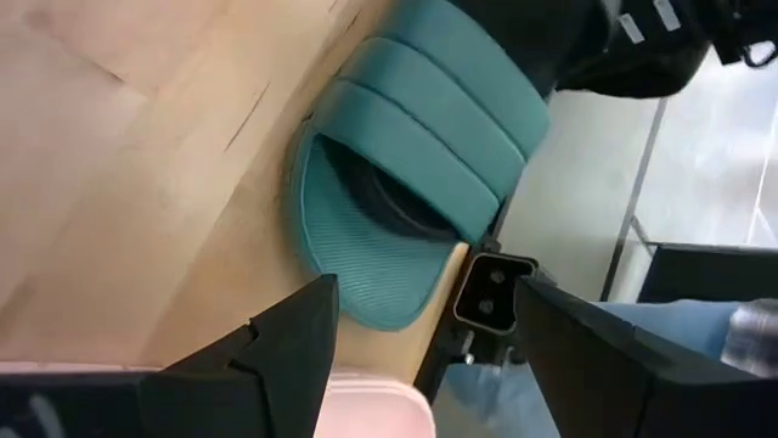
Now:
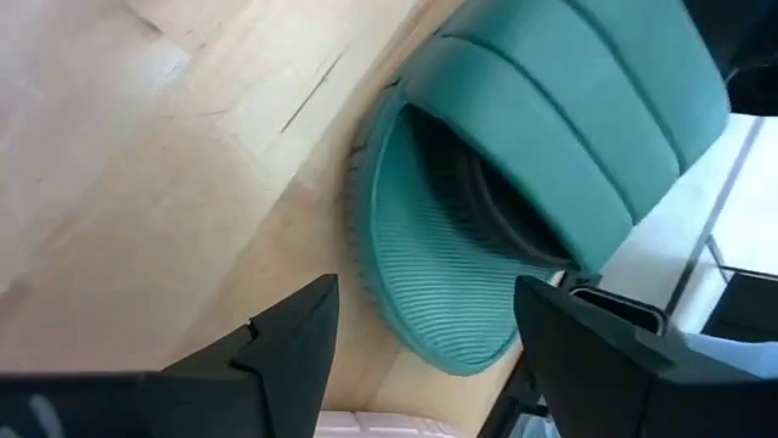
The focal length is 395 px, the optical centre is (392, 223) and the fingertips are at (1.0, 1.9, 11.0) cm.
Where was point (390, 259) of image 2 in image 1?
[321, 242]
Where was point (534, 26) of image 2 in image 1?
[400, 70]
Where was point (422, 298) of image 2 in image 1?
[351, 272]
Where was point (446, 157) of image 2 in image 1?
[354, 168]
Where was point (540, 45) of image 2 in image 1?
[407, 85]
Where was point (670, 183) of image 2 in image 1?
[520, 169]
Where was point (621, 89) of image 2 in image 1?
[467, 106]
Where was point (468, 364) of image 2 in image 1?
[397, 321]
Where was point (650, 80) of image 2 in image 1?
[487, 97]
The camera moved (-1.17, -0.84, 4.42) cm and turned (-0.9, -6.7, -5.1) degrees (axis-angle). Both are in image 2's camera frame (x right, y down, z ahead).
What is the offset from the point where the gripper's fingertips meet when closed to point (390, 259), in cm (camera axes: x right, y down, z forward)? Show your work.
Same point in image 1: (321, 242)
Lens distortion: small
With the camera's turn undone = (321, 242) rotated by (0.9, 6.7, 5.1) degrees = (367, 231)
Disparity in y = 231 - 259 = -28 px
Pixels from centre = 231 - 223 = 8 px
Depth = (focal length * move down - pixels from centre * move ahead) / disparity = (395 * (-0.84) - 8 * 4.42) / (-28) = (-331.8 - 35.36) / (-28) = -367.16 / (-28) = 13.1 cm
Right of the camera = (x - centre x) * depth / focal length = (390 - 392) * 13.1 / 395 = -0.1 cm
Down from the camera = (y - centre y) * depth / focal length = (259 - 223) * 13.1 / 395 = 1.2 cm
From the fingertips = (right, down, depth) - fingertips = (-0.1, 1.2, 13.1) - (1.0, 1.9, 11.0) = (-1.1, -0.7, 2.1) cm
Between the fingers? no
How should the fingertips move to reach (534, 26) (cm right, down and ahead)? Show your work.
Same point in image 1: (400, 70)
Lens distortion: small
With the camera's turn undone = (400, 70) rotated by (0.9, 6.7, 5.1) degrees = (461, 64)
Disparity in x = 461 - 534 = -73 px
Pixels from centre = 461 - 392 = 69 px
Depth = (focal length * move right - pixels from centre * move ahead) / disparity = (395 * (-1.17) - 69 * 4.42) / (-73) = (-462.15 - 304.98) / (-73) = -767.13 / (-73) = 10.5 cm
Right of the camera = (x - centre x) * depth / focal length = (534 - 392) * 10.5 / 395 = 3.8 cm
Down from the camera = (y - centre y) * depth / focal length = (26 - 223) * 10.5 / 395 = -5.2 cm
From the fingertips = (right, down, depth) - fingertips = (3.8, -5.2, 10.5) - (1.0, 1.9, 11.0) = (2.8, -7.1, -0.5) cm
Between the fingers? no
